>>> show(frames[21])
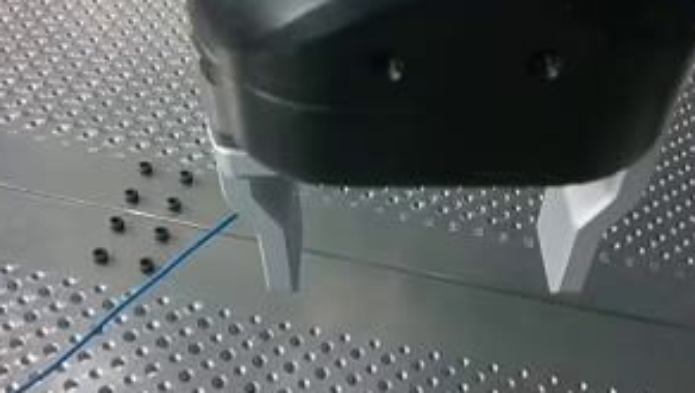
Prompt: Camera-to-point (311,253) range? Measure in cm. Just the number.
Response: 51.3

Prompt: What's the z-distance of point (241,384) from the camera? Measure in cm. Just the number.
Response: 43.0

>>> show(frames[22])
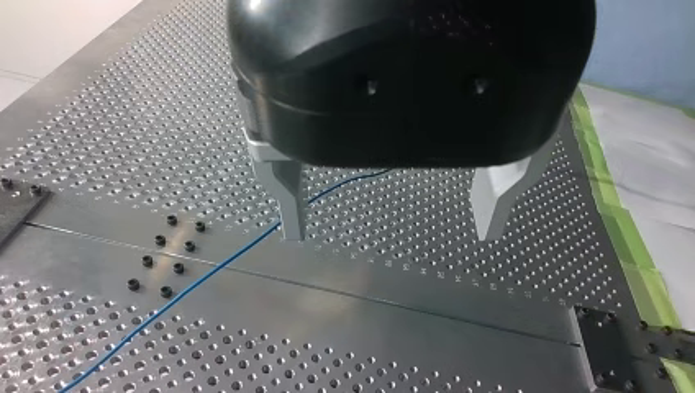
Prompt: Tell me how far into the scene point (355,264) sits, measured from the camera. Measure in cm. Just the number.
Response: 53.8

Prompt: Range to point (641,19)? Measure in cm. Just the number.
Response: 122.5

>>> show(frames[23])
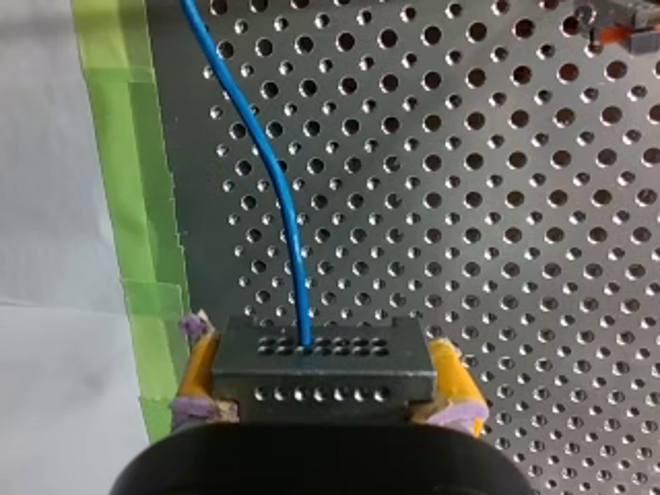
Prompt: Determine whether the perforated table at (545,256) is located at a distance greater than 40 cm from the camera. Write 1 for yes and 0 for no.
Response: 0

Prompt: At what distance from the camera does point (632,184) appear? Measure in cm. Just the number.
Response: 30.1

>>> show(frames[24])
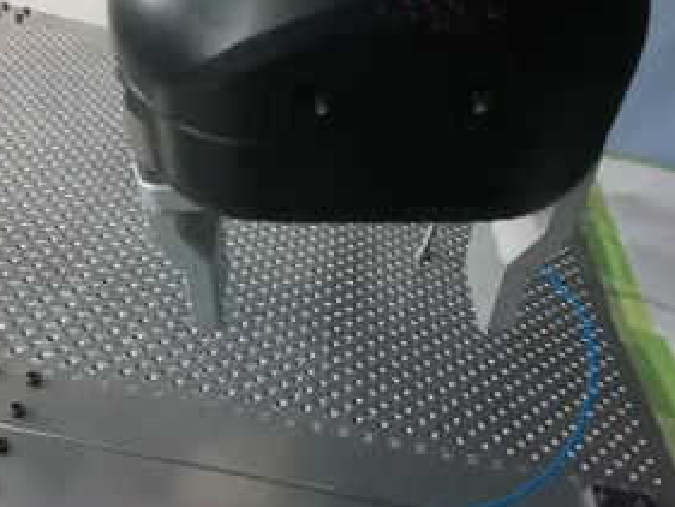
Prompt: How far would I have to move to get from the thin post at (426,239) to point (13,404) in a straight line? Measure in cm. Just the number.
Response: 42.9

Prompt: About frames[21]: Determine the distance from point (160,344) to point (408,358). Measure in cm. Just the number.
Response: 15.7

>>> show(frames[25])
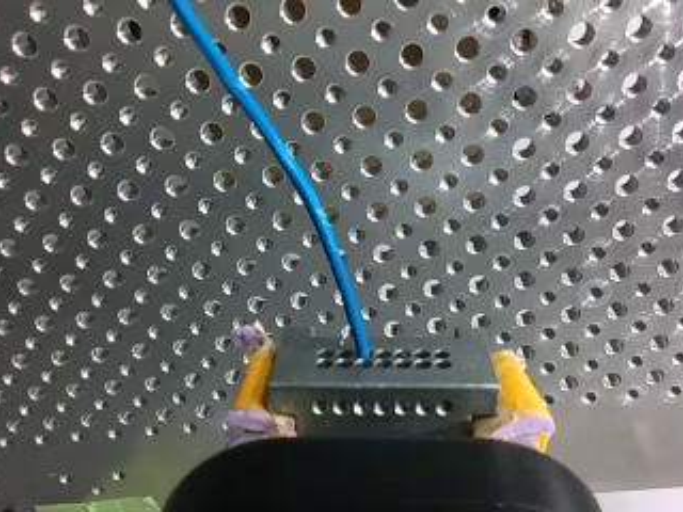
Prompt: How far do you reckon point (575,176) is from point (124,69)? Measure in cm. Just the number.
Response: 17.6

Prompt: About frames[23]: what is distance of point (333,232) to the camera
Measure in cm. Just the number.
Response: 34.0

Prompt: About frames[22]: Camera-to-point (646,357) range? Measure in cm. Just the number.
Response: 52.3

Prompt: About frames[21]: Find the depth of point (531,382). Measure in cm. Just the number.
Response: 46.3

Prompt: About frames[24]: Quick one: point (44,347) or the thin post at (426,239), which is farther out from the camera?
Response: thin post at (426,239)

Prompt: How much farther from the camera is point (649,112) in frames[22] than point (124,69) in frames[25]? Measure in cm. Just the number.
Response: 76.2

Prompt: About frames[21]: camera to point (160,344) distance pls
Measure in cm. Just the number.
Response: 44.7

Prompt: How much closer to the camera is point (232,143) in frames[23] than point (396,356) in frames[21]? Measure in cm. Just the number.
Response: 13.3

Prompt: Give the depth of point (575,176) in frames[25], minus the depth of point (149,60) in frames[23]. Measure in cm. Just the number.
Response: -6.6

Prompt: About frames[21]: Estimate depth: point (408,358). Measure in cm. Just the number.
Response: 46.2

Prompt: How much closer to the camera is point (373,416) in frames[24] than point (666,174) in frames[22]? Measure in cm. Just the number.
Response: 27.7

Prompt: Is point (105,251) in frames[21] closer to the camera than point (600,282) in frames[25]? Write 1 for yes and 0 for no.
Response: 0

